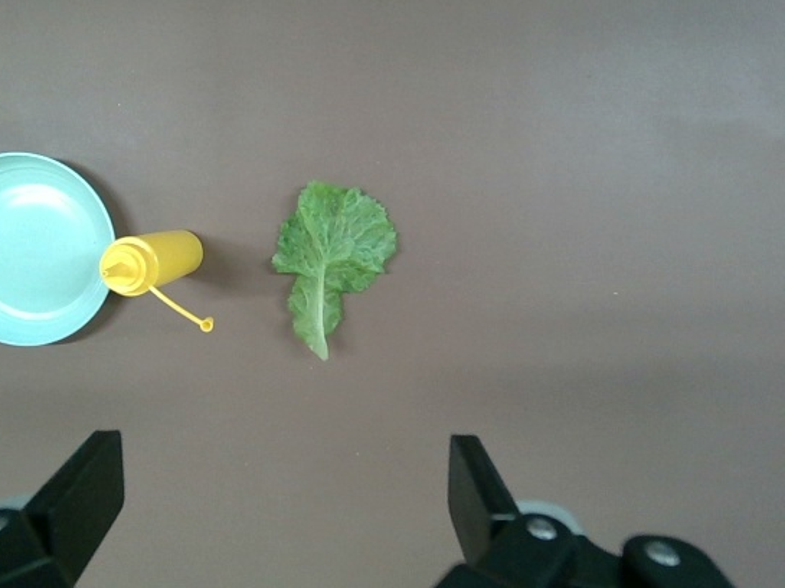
> wrist camera: gripper needs up or down to point at the leaf at (339, 241)?
Up
> With respect to the gripper, is the leaf at (339, 241) located on the left or on the right?
Right
> What distance along the pointing axis separates the jaws from the leaf at (339, 241)? I need it in millimetres.
394 mm
> Quick one: fingertip distance to the yellow squeeze bottle? I need it in millimetres.
305 mm
